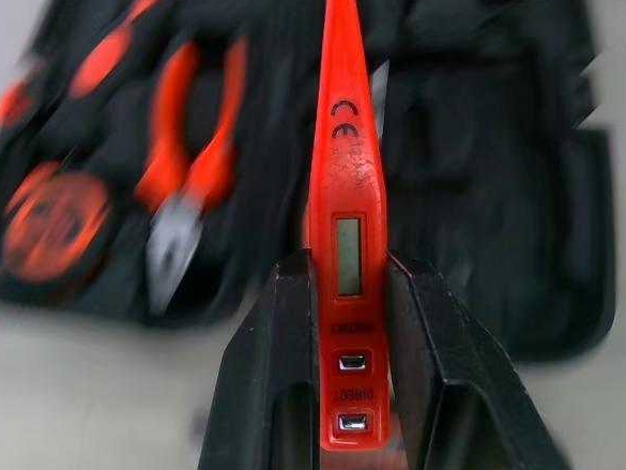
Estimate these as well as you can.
Input: What is the distance between the camera and the orange tester screwdriver located at (344, 198) in centimeters? A rough figure will do. Say it as you would aloud.
Output: Nine centimetres.
Input: Point (453, 381) — depth in centimeters? A rough figure will do. Say it as you would aloud.
Output: Six centimetres.
Input: Say how far point (523, 233) is from the orange tester screwdriver located at (344, 198). (in centimeters) A rough figure will do. Say it as you would aloud.
Output: Thirteen centimetres.
Input: what depth is point (292, 115) at
(in centimeters) A rough figure will do. Say it as you would aloud.
Output: Twenty centimetres.
Input: Next, the distance between point (453, 381) and point (357, 230). (in centimeters) A rough figure will do. Say it as you would aloud.
Output: Four centimetres.
Input: Need depth of point (254, 136) from the camera. (in centimeters) A rough figure will do. Say it as you would aloud.
Output: Nineteen centimetres.
